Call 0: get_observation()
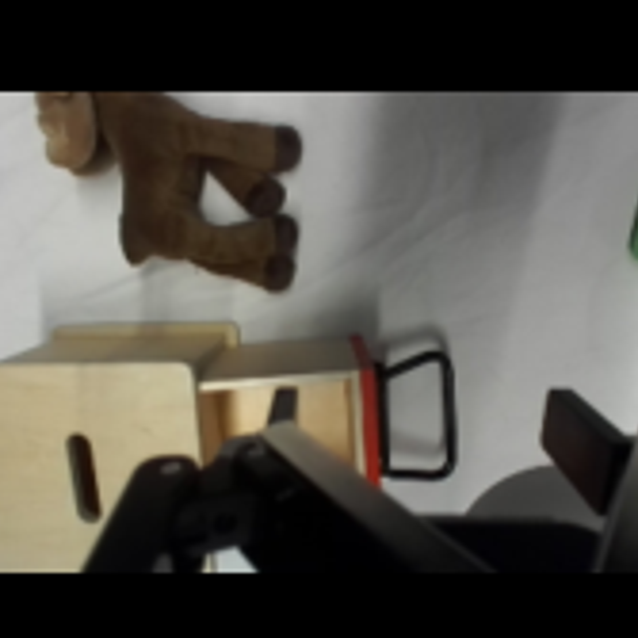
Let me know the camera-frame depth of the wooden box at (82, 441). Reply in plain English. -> 29.9 cm, roughly.
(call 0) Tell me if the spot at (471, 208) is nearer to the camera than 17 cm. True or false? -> false
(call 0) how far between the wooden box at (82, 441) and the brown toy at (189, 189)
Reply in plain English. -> 18.2 cm or so.
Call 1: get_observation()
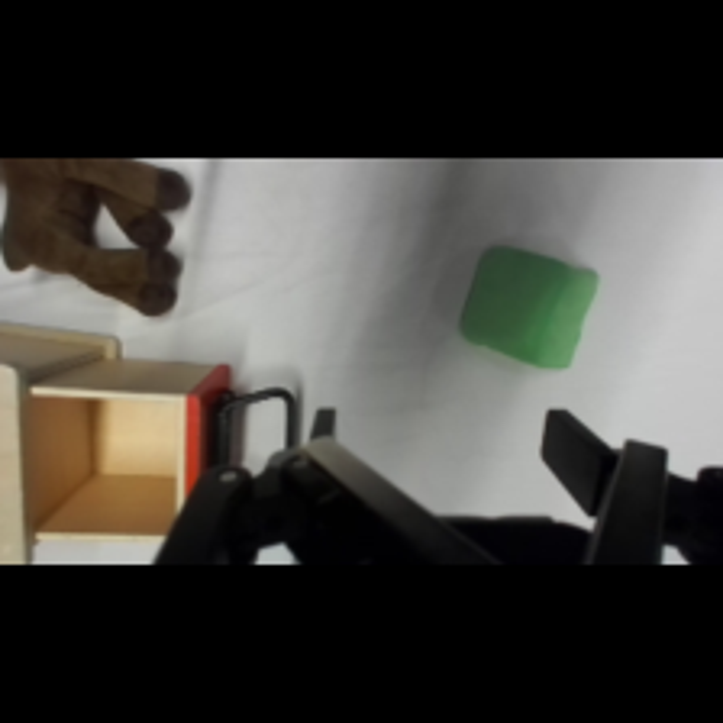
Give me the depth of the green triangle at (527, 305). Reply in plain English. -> About 29.5 cm from the camera.
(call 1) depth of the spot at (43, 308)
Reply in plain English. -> About 33.6 cm from the camera.
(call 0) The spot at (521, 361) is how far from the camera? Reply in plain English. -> It's about 35.4 cm away.
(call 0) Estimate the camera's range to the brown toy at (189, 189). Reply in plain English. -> Approximately 32.5 cm.
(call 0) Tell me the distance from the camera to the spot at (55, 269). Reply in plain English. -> 37.4 cm from the camera.
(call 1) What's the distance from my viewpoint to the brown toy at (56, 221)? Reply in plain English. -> Estimated at 28.3 cm.
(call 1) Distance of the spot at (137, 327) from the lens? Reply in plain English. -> Somewhere near 33.9 cm.
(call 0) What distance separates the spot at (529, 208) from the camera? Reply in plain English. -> Estimated at 33.4 cm.
